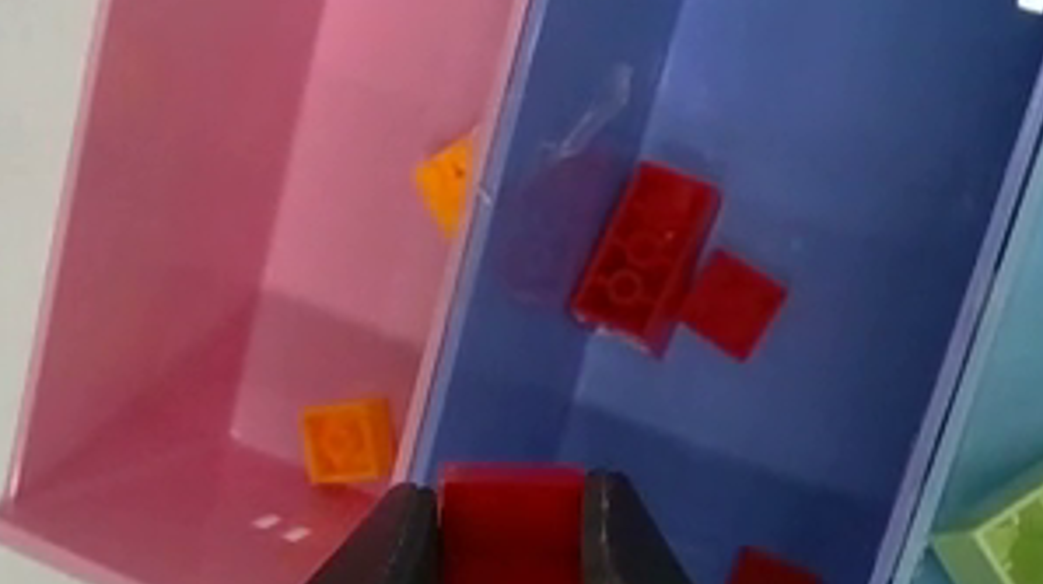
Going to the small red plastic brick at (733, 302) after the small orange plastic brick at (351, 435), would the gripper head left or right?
right
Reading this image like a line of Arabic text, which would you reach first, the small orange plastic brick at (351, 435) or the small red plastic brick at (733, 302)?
the small red plastic brick
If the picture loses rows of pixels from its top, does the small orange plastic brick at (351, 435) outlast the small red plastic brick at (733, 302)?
yes
